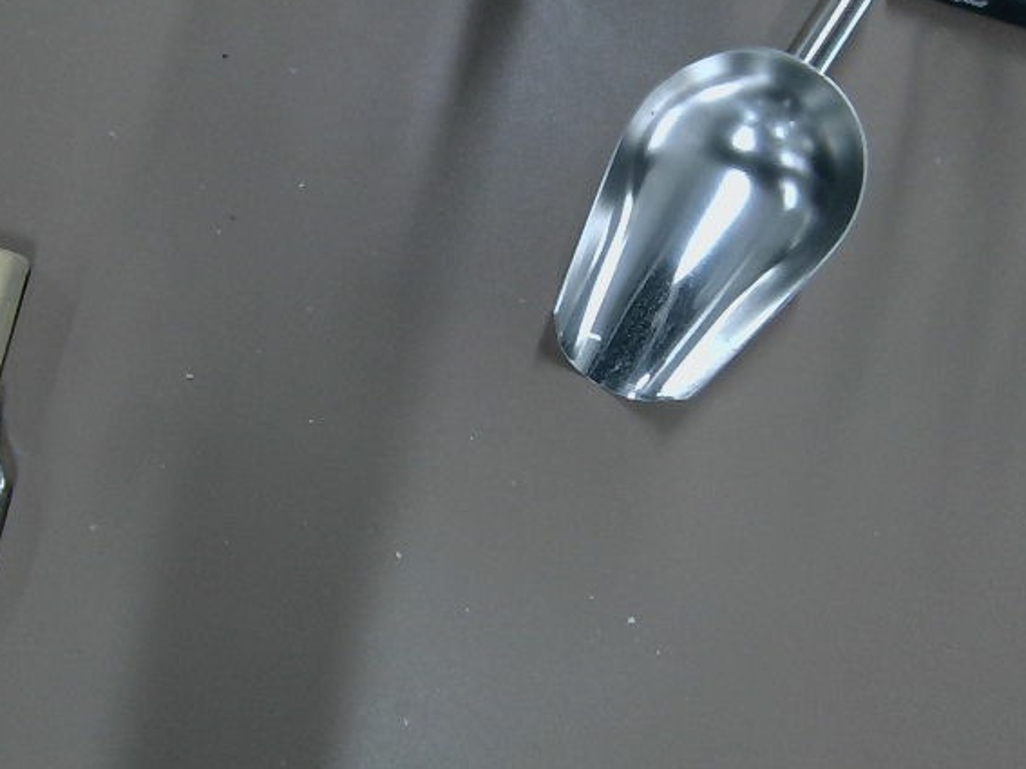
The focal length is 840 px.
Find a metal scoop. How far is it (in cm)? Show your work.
Location: (733, 181)
Endpoints: (654, 92), (849, 223)
Apparent span = √((849 - 654)² + (223 - 92)²) = 235 px
True span ≈ 9.5 cm
Distance = focal length · true span / apparent span = 840 · 9.5 / 235 = 34.0 cm
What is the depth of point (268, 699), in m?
0.348
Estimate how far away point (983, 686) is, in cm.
35.5
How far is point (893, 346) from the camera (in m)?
0.367
